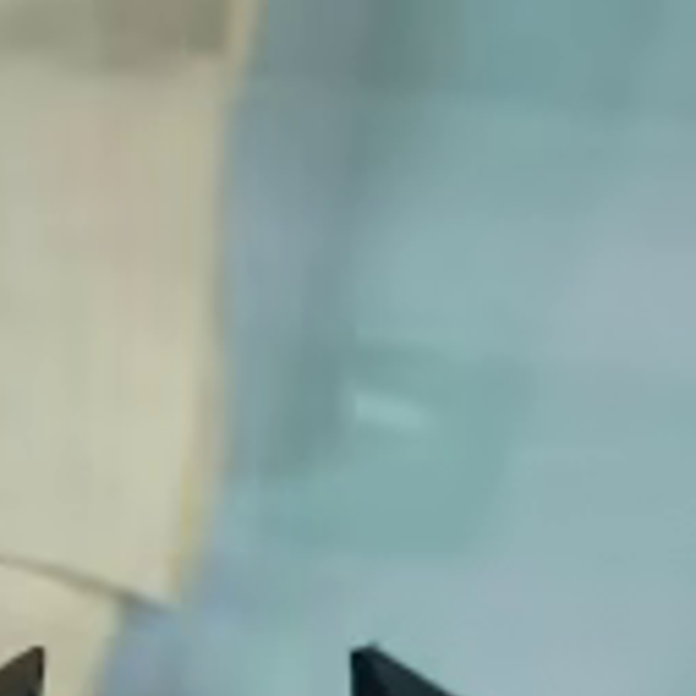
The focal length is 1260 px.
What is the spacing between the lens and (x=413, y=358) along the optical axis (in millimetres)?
218

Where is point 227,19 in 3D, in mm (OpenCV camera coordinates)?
(-19, -50, 195)

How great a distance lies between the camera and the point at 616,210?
210mm

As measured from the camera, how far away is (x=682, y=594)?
0.244m

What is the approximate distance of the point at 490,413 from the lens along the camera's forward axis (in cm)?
22.4

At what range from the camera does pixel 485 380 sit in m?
0.221

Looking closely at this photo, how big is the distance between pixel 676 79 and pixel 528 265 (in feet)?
0.115

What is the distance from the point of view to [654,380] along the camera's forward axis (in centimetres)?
22.4

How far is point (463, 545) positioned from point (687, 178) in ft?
0.246

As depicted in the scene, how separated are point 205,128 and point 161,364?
4.1cm

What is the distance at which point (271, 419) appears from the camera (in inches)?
8.66

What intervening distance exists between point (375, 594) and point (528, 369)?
2.07 inches

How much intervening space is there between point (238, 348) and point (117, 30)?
55mm

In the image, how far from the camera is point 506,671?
0.812 feet

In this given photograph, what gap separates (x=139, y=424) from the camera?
218 millimetres

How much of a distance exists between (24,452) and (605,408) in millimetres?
102

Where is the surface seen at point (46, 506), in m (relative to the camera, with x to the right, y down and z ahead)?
(-0.055, 0.029, 0.223)

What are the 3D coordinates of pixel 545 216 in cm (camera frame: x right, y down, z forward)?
(3.1, -2.1, 20.9)
